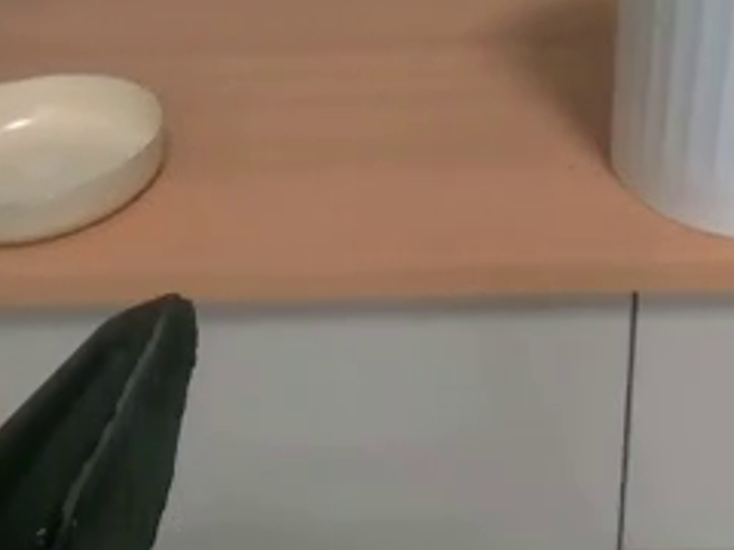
Input: The surface at x=711, y=313 or the surface at x=10, y=68, which one's closer?
Output: surface at x=711, y=313
Input: Work out how far the surface at x=53, y=273 is from the camera's viewpoint. (Unit: centimeters)
Output: 44.8
Input: What's the z-distance of the surface at x=493, y=499 from the camera in centimeters?
Output: 53.4
Input: what depth is the surface at x=273, y=239 at
(Unit: centimeters)
Output: 45.0
Input: What distance separates the surface at x=337, y=255 from the surface at x=711, y=313 in centimeters?
Output: 16.7
Input: Length of the straight line joining the surface at x=53, y=273 and the surface at x=493, y=499 in centimeters?
Output: 25.1
Input: Report the depth value at the surface at x=337, y=255. (Unit: centimeters)
Output: 43.6
